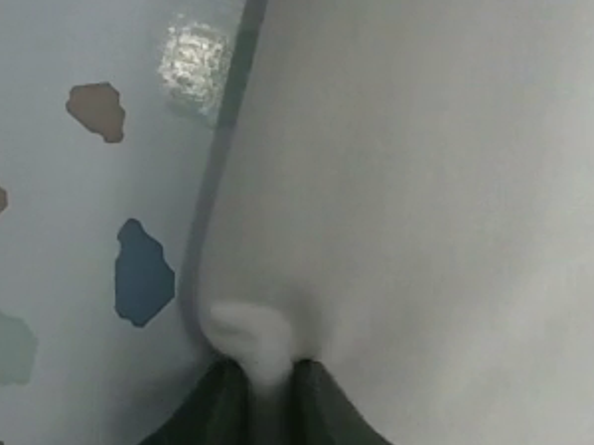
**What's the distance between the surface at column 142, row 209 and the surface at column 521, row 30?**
7.6 cm

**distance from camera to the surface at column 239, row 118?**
13.8 cm

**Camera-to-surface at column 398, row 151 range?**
14.6 cm

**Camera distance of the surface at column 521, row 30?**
14.6 cm

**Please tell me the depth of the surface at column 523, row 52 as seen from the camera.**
14.7 cm

